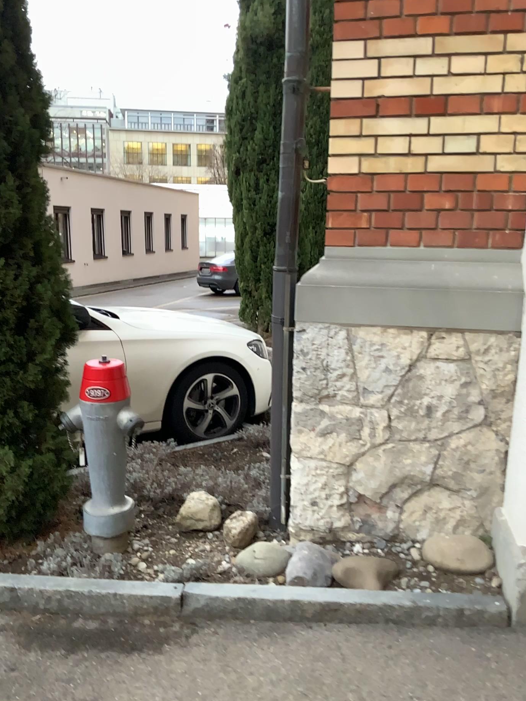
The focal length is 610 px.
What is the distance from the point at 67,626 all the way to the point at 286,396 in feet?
4.20

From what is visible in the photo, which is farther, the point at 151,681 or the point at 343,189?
the point at 343,189

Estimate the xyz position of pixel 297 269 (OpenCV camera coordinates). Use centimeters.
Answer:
(14, -33, 252)

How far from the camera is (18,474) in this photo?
2.66 meters

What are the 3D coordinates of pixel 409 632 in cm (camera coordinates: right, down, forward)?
(50, 97, 210)

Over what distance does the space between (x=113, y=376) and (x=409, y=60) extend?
1.71 m

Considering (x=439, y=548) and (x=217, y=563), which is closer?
(x=439, y=548)

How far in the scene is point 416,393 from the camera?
246cm

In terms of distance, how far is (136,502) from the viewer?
332 centimetres

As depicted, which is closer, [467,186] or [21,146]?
[467,186]

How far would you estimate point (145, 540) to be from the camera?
2.89m

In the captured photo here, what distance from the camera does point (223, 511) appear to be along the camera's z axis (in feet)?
10.4

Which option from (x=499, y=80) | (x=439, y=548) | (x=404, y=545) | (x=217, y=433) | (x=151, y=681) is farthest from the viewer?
(x=217, y=433)

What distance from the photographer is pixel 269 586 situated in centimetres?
228

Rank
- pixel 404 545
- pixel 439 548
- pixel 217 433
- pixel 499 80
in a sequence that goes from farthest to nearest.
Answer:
pixel 217 433
pixel 404 545
pixel 439 548
pixel 499 80

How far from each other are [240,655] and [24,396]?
144 centimetres

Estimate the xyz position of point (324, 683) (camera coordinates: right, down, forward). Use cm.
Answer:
(19, 104, 191)

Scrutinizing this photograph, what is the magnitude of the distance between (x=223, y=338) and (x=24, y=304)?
210cm

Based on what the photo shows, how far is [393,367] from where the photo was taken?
245cm

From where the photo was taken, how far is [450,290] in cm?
237

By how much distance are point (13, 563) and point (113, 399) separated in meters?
0.85

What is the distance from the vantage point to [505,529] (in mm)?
2314

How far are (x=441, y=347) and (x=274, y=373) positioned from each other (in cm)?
78
